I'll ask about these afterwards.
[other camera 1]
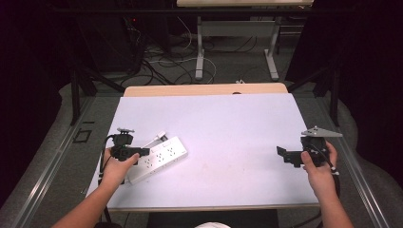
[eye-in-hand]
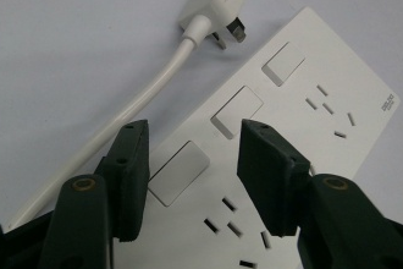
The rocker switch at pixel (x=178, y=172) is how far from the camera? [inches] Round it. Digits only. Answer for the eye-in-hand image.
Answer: 5
